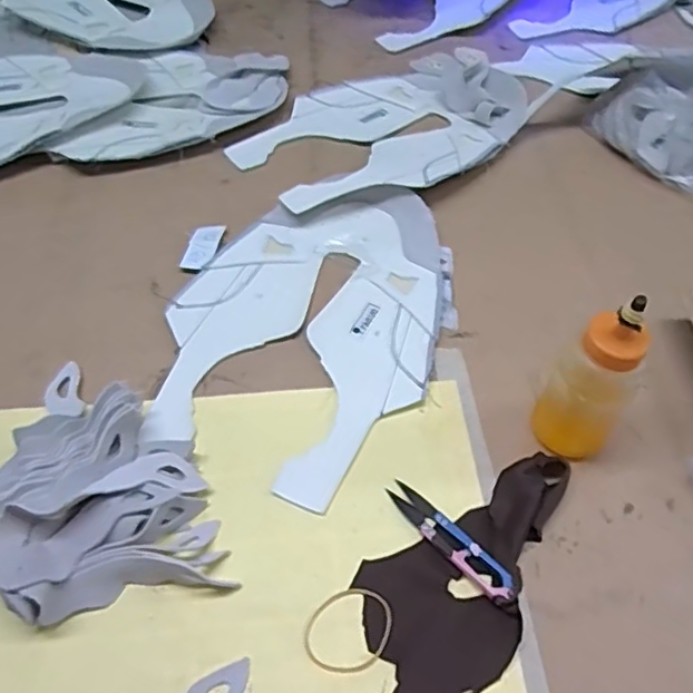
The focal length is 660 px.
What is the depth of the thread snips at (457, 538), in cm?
41.5
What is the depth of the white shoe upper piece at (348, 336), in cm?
51.5
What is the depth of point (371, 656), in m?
0.385
